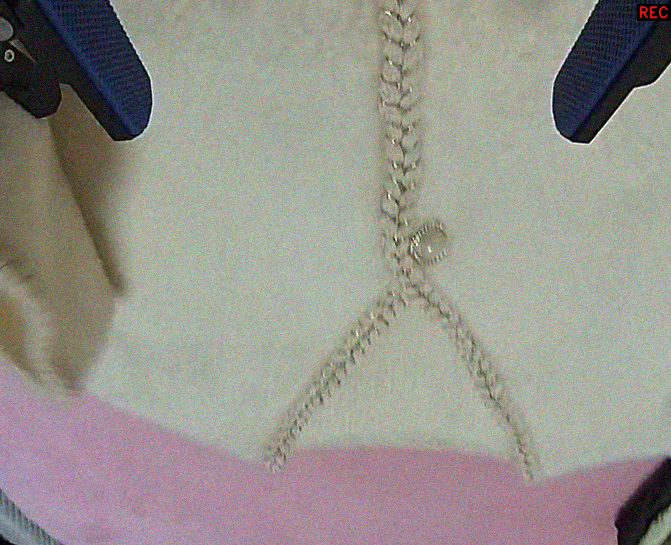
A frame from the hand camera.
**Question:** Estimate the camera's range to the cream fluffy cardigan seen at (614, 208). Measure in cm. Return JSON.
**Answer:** {"estimate_cm": 18.6}

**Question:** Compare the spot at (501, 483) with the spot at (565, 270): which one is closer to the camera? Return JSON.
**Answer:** {"estimate": "spot at (565, 270)"}

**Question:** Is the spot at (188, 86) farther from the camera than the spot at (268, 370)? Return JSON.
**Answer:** {"estimate": false}

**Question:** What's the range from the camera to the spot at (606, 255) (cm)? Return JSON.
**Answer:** {"estimate_cm": 20.1}

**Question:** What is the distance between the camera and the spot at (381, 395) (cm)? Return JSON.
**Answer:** {"estimate_cm": 28.5}

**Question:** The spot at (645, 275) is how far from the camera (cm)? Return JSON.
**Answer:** {"estimate_cm": 20.2}

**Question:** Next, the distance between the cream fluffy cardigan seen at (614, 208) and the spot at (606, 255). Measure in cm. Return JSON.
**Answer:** {"estimate_cm": 2.5}

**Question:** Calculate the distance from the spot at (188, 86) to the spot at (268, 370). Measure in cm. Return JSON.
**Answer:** {"estimate_cm": 16.4}

